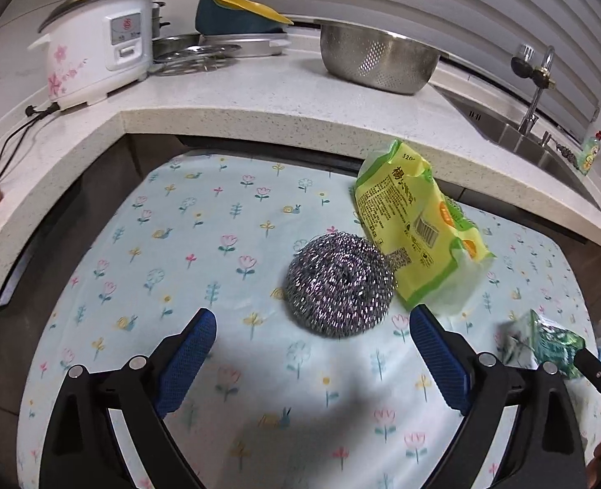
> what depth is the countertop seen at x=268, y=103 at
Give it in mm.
271
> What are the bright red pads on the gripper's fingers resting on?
The pads are dark blue, and they aren't resting on anything.
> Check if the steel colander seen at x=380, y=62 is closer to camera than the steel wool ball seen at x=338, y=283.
no
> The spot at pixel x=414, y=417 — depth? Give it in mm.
135
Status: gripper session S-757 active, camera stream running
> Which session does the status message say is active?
S-757
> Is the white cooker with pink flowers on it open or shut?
Shut
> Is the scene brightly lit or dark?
Brightly lit
